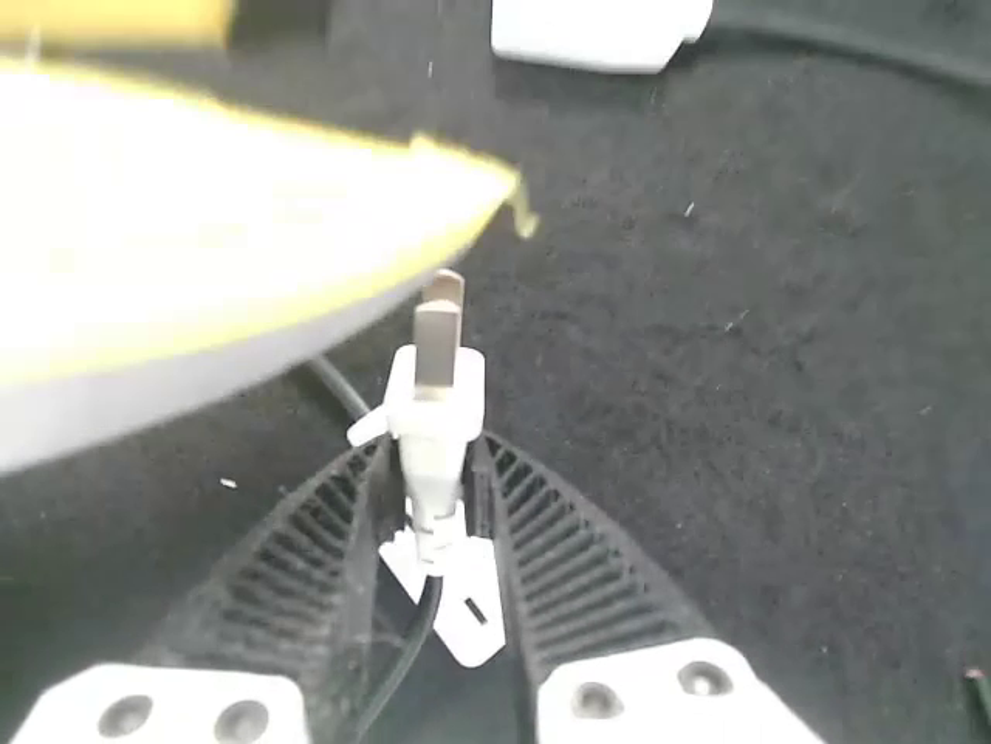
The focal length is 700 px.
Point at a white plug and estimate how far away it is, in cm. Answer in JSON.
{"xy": [586, 34], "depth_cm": 17.7}
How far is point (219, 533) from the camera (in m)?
0.16
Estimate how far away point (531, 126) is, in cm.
18.8
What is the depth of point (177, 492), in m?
0.16
